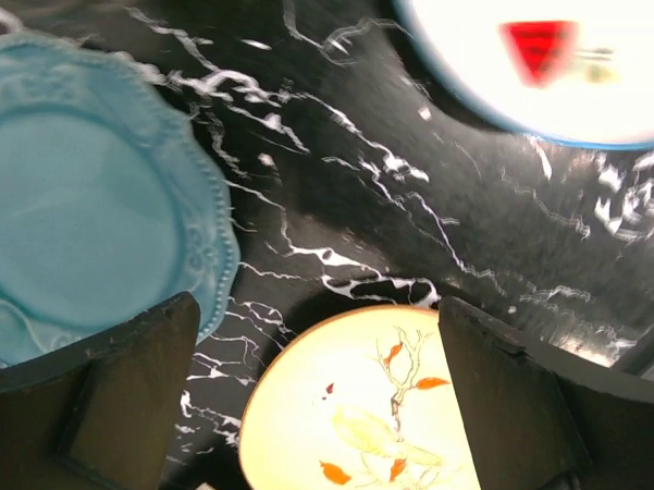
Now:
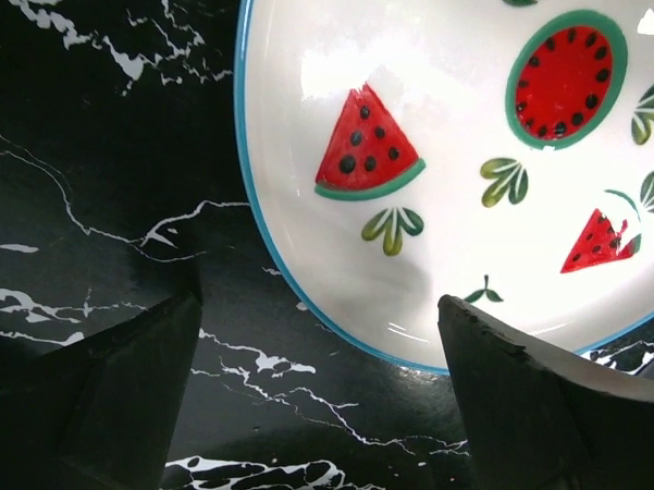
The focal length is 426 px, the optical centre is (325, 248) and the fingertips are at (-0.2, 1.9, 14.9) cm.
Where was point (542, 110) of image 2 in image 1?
out of view
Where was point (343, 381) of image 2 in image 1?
[449, 195]
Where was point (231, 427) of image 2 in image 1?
[357, 222]
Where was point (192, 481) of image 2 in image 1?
[322, 275]
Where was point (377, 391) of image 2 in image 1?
[476, 211]
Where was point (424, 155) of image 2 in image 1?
out of view
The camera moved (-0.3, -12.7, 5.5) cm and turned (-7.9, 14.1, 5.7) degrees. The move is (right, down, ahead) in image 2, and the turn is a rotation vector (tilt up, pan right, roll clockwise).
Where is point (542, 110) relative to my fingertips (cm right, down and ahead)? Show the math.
Match in image 1: out of view, so can't triangulate
Depth ≈ 13.6 cm
Right of the camera = (x - centre x) * depth / focal length = (542 - 325) * 13.6 / 426 = 6.9 cm
Down from the camera = (y - centre y) * depth / focal length = (110 - 248) * 13.6 / 426 = -4.4 cm
From the fingertips = (right, down, depth) - fingertips = (6.9, -4.4, 13.6) - (-0.2, 1.9, 14.9) = (7.1, -6.3, -1.3) cm
Between the fingers? no
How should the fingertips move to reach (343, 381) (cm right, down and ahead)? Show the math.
Match in image 1: (449, 195)
Lens distortion: small
Without the rotation = (449, 195) rotated by (7.9, -14.1, -5.7) degrees = (334, 130)
Shift in y = 130 - 381 = -251 px
Pixels from centre = 130 - 248 = -118 px
Depth = (focal length * move down - pixels from centre * move ahead) / shift = (426 * (-12.7) - (-118) * 5.5) / (-251) = (-5410.2 - (-649)) / (-251) = -4761.2 / (-251) = 19.0 cm
Right of the camera = (x - centre x) * depth / focal length = (343 - 325) * 19.0 / 426 = 0.8 cm
Down from the camera = (y - centre y) * depth / focal length = (381 - 248) * 19.0 / 426 = 5.9 cm
From the fingertips = (right, down, depth) - fingertips = (0.8, 5.9, 19.0) - (-0.2, 1.9, 14.9) = (1.0, 4.0, 4.1) cm
Between the fingers? no
